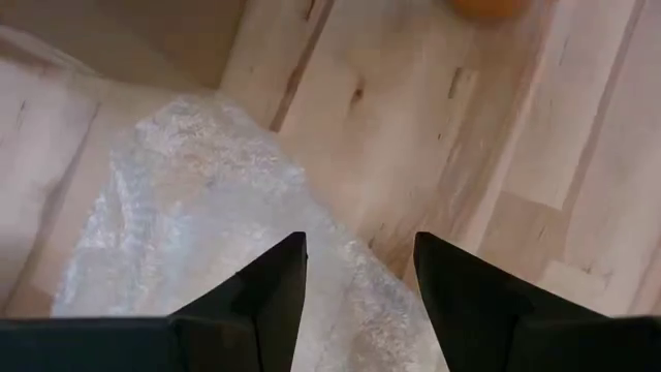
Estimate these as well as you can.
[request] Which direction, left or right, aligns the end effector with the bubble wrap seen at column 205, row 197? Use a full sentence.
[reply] Measured against the claw, the bubble wrap seen at column 205, row 197 lies left.
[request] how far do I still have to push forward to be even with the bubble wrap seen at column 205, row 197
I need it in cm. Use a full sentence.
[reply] Depth-wise, along the approach, the bubble wrap seen at column 205, row 197 lies in front of the fingers by 16.4cm.
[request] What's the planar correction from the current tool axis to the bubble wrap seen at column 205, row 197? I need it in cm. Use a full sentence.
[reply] To line the gripper up with the bubble wrap seen at column 205, row 197 in its own frame, it should move 11.8cm to the left and 4.7cm down.
